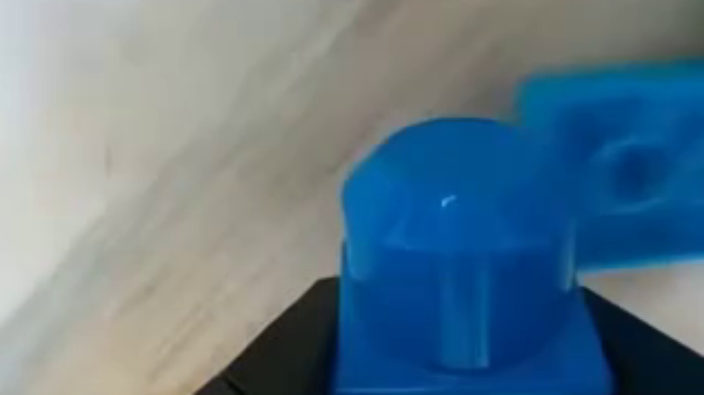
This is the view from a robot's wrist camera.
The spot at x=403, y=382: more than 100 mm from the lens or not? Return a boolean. False
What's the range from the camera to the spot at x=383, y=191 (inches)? About 3.0 in
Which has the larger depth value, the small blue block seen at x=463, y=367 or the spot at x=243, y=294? The spot at x=243, y=294
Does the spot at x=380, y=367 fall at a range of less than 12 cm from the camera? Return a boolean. True
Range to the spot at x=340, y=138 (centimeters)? About 11.8 cm
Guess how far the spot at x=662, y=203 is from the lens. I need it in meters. About 0.108 m
